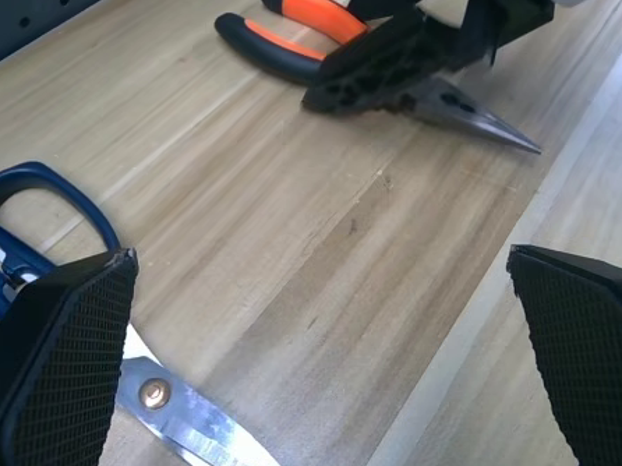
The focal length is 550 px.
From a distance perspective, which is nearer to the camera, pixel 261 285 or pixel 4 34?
pixel 261 285

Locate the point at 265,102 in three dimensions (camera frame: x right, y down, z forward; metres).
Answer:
(-0.021, -0.060, 0.252)

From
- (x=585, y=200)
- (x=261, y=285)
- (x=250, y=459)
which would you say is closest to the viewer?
(x=250, y=459)

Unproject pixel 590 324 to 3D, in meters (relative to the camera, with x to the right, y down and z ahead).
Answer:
(0.040, 0.013, 0.081)

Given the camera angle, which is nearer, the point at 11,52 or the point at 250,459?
the point at 250,459

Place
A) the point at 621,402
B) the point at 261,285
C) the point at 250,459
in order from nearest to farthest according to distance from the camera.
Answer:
the point at 621,402 < the point at 250,459 < the point at 261,285

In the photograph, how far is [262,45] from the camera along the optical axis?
0.839 ft

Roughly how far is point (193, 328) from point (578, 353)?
137 mm

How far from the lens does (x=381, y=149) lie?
24.3 cm

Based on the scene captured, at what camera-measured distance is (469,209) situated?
0.231m

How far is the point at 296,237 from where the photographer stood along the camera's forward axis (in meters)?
0.216

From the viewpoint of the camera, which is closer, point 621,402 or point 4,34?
point 621,402

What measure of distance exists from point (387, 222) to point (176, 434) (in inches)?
4.41

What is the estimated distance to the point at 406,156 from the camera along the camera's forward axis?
242mm

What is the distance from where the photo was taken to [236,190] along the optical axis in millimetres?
225

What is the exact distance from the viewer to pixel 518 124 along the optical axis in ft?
0.853

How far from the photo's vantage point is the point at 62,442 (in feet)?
0.223

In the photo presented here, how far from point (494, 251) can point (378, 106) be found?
0.280 ft

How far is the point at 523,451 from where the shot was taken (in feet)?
0.602

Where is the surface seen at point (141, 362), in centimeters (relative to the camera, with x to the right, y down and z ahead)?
(-5.6, 4.2, 17.9)

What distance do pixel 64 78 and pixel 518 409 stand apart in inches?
9.19

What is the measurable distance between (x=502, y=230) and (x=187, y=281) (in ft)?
0.418

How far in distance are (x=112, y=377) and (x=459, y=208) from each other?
174 mm
